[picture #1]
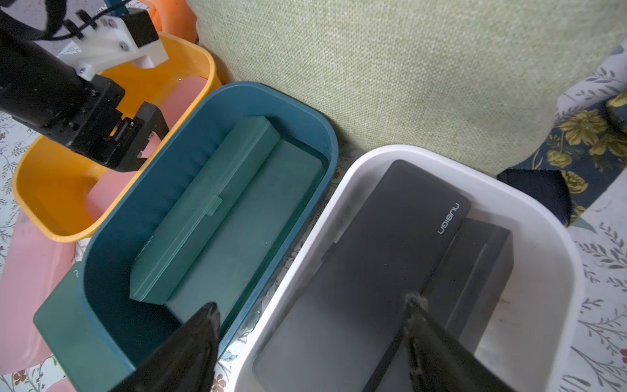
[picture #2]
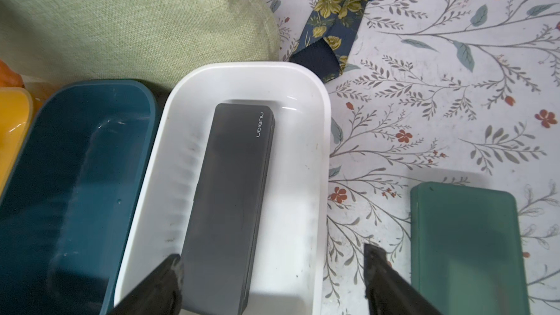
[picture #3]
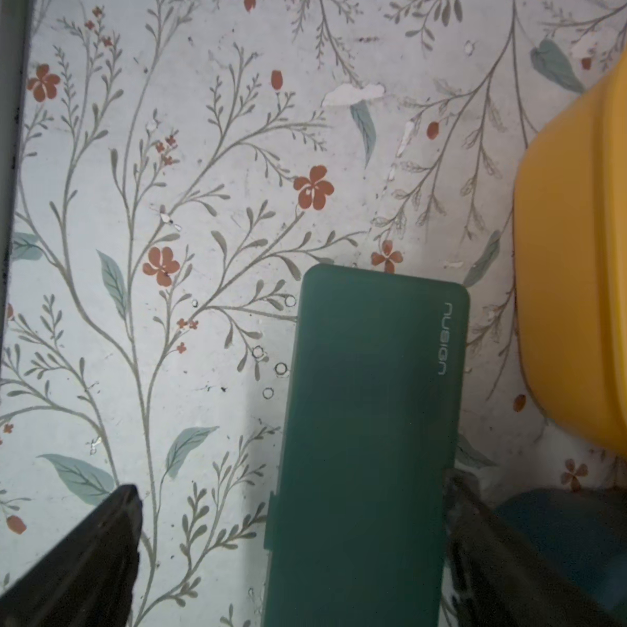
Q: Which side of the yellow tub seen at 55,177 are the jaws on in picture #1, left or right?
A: right
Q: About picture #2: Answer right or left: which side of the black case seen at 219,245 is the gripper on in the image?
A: right
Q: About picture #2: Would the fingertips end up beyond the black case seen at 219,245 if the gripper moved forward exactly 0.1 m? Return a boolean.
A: true
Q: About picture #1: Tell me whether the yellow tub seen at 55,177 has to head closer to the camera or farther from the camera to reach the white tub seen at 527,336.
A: closer
